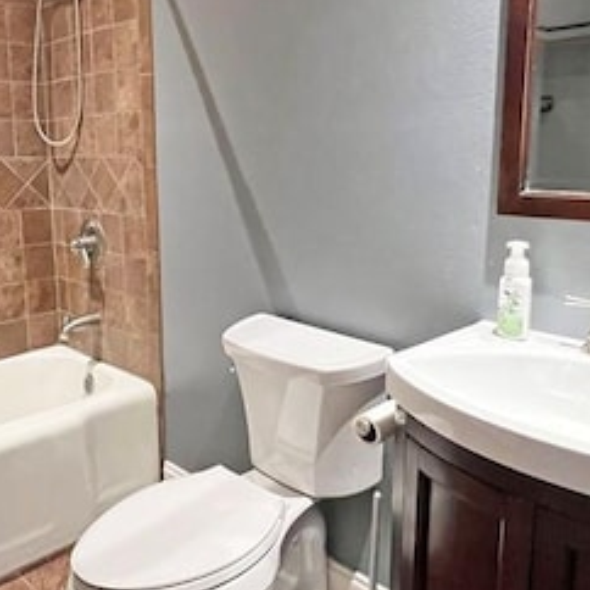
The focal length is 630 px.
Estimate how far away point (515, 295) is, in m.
1.214
